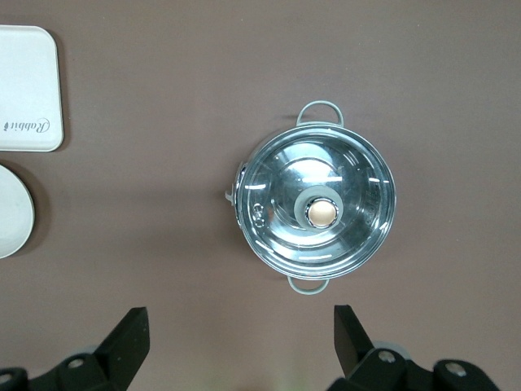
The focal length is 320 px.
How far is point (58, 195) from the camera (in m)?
0.617
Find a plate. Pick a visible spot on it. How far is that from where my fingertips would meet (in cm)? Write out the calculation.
Where the fingertips would meet: pixel (241, 311), depth ≈ 16.4 cm
Plate: pixel (17, 209), depth ≈ 60.9 cm
Ahead = object depth - fingertip depth = 60.9 - 16.4 = 44.5 cm
Right of the fingertips ≈ -46.8 cm
Down from the fingertips ≈ -3.4 cm
Straight-line distance = sqrt(ahead^2 + right^2 + down^2) = sqrt(44.5^2 + (-46.8)^2 + (-3.4)^2) = 64.7 cm
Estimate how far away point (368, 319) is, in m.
0.652
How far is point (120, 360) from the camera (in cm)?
12.0
